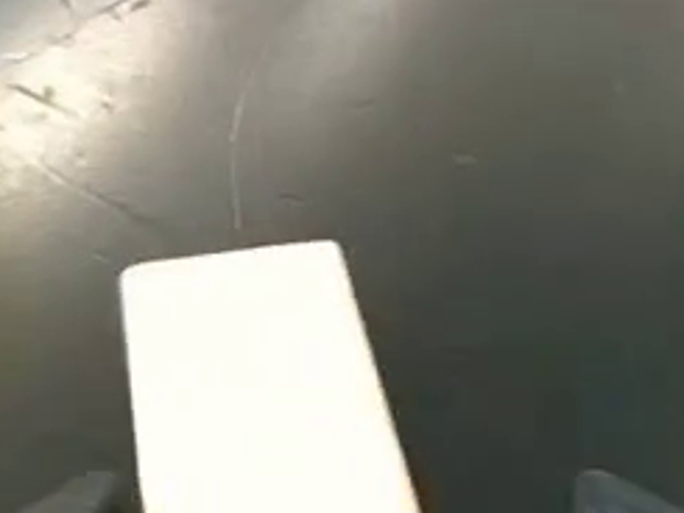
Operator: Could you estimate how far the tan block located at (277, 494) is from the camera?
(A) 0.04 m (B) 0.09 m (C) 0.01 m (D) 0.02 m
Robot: (B)
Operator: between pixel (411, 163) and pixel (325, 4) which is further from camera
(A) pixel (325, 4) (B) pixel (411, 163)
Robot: (A)
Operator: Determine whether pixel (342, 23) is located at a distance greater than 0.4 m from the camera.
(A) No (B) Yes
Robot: (A)
